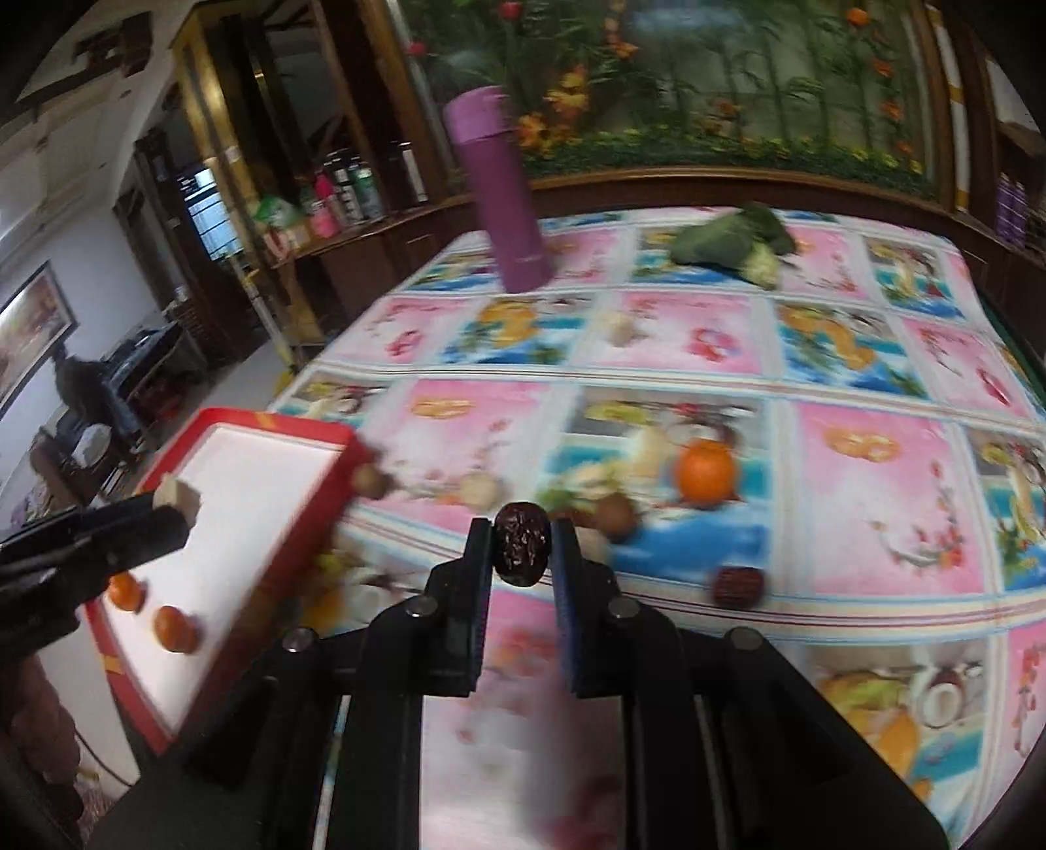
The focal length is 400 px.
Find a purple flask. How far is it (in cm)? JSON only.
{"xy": [504, 197], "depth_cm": 34.6}
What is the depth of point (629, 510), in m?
0.170
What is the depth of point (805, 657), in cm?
11.2
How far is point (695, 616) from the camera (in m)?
0.144
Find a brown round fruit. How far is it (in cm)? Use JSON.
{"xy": [618, 514], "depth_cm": 16.9}
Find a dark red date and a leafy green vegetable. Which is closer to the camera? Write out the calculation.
Dark red date: at (522, 543), depth ~ 11.8 cm
Leafy green vegetable: at (733, 242), depth ~ 31.4 cm
Compare the depths: 11.8 < 31.4
Closer: dark red date
